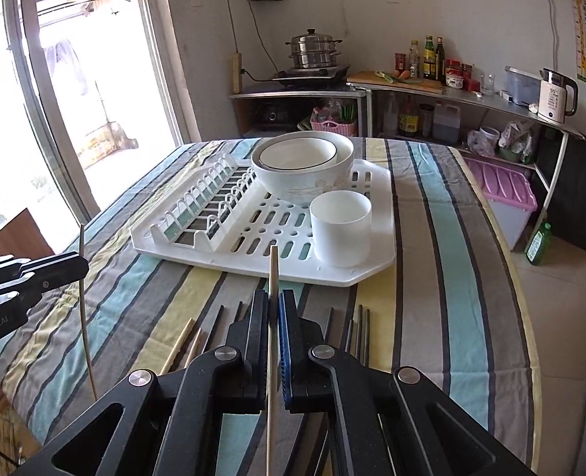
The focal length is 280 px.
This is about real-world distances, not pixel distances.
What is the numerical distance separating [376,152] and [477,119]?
121.8cm

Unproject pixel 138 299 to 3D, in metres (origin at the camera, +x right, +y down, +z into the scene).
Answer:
(-0.192, 0.080, 0.301)

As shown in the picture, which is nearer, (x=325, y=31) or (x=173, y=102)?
(x=173, y=102)

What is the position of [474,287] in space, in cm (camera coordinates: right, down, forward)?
(21.2, 5.9, 26.7)

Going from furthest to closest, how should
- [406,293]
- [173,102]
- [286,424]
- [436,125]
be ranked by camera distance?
[436,125] > [173,102] > [406,293] > [286,424]

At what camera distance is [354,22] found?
118.8 cm

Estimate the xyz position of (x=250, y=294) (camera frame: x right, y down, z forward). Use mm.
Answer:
(-46, 63, 299)

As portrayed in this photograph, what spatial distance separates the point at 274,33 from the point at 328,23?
36.4 cm

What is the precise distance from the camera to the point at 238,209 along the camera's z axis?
0.404 metres

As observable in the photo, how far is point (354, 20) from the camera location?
1182mm

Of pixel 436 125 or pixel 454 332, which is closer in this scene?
pixel 454 332

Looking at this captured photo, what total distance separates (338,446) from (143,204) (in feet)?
1.796

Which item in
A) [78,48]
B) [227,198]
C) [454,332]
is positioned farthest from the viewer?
[78,48]

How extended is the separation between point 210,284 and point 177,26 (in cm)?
123.6

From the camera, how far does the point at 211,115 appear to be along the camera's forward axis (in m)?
1.268

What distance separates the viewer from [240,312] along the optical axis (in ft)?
0.910

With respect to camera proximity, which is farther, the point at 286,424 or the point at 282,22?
the point at 282,22

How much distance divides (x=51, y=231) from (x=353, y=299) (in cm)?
116.3

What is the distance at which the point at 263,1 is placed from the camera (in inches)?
48.86

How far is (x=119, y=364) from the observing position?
0.758 ft

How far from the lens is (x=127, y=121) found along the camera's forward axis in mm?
2402

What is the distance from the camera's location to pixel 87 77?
1.599 meters

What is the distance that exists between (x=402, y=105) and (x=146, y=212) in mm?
1403
